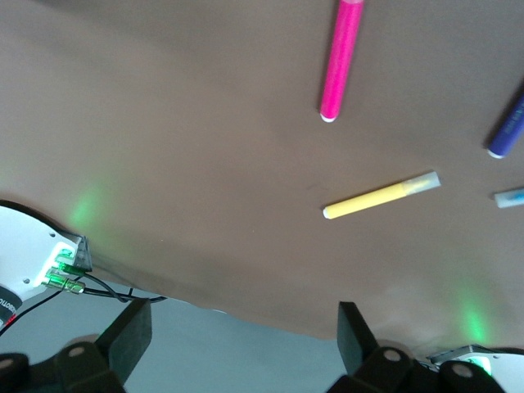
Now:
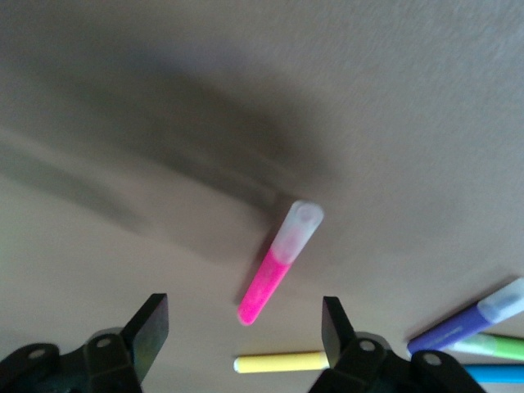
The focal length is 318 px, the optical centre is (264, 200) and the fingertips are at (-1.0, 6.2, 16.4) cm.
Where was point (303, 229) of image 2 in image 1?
out of view
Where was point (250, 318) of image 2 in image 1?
[332, 106]
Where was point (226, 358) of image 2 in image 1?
[316, 211]
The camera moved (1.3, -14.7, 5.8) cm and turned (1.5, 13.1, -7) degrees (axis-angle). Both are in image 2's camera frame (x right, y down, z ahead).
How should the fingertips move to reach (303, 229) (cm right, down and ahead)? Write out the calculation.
Same point in image 1: out of view, so can't triangulate
Depth: about 15.3 cm
Right of the camera = (x - centre x) * depth / focal length = (303 - 264) * 15.3 / 318 = 1.9 cm
Down from the camera = (y - centre y) * depth / focal length = (229 - 200) * 15.3 / 318 = 1.4 cm
From the fingertips = (right, down, depth) - fingertips = (1.9, 1.4, 15.3) - (-1.0, 6.2, 16.4) = (2.9, -4.8, -1.1) cm
Is that point where the fingertips would close? no
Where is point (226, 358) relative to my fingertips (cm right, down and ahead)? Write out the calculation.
Same point in image 1: (316, 211)
Lens distortion: small
Corrected for the turn = (316, 211) rotated by (-1.5, -13.1, 7) degrees = (241, 221)
Shift in y = 221 - 358 = -137 px
Pixels from centre = 221 - 200 = 21 px
Depth = (focal length * move down - pixels from centre * move ahead) / shift = (318 * (-14.7) - 21 * 5.8) / (-137) = (-4674.6 - 121.8) / (-137) = -4796.4 / (-137) = 35.0 cm
Right of the camera = (x - centre x) * depth / focal length = (226 - 264) * 35.0 / 318 = -4.2 cm
Down from the camera = (y - centre y) * depth / focal length = (358 - 200) * 35.0 / 318 = 17.4 cm
From the fingertips = (right, down, depth) - fingertips = (-4.2, 17.4, 35.0) - (-1.0, 6.2, 16.4) = (-3.2, 11.2, 18.6) cm
Is that point where the fingertips would close? no
